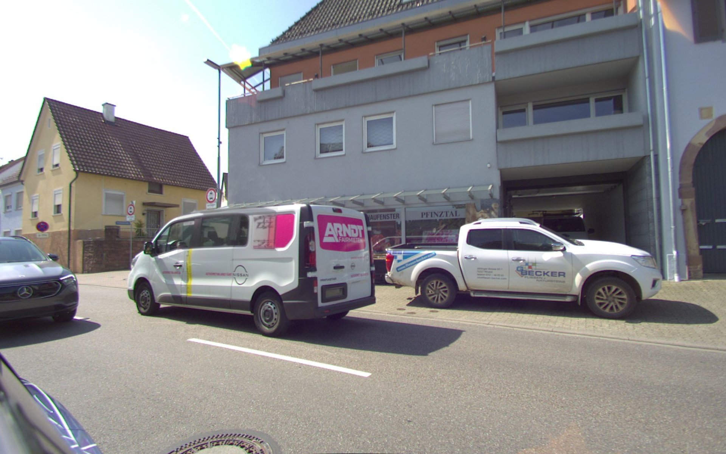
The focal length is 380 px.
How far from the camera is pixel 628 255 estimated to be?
21.6 ft

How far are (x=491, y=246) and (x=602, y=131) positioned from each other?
543cm

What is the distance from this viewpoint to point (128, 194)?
22.7 meters

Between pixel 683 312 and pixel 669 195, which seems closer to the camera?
pixel 683 312

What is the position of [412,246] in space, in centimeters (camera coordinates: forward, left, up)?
(561, -82, -30)

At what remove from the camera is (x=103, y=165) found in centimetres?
2173

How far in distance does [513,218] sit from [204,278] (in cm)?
663

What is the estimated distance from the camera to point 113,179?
2252cm

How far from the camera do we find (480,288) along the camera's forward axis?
25.2ft

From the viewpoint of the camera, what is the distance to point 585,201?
18638 millimetres

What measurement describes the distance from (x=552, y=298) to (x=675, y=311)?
2.21 metres

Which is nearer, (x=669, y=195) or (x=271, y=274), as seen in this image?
(x=271, y=274)

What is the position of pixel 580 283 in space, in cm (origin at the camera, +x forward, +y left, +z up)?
(691, -408, -103)

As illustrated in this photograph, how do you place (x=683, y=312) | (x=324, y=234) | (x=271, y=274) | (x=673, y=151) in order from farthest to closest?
1. (x=673, y=151)
2. (x=683, y=312)
3. (x=271, y=274)
4. (x=324, y=234)

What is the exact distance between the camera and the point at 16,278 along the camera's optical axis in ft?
21.4

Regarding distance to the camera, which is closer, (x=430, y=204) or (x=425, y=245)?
(x=425, y=245)

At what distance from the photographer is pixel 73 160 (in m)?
21.1

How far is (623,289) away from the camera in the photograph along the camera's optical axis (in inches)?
263

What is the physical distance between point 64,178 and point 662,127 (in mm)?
27709

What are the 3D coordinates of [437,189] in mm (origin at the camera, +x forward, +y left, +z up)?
(11963, -2536, 1118)

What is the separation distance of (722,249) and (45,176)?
104ft

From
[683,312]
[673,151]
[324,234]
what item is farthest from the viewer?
[673,151]

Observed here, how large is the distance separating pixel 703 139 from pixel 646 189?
5.52ft
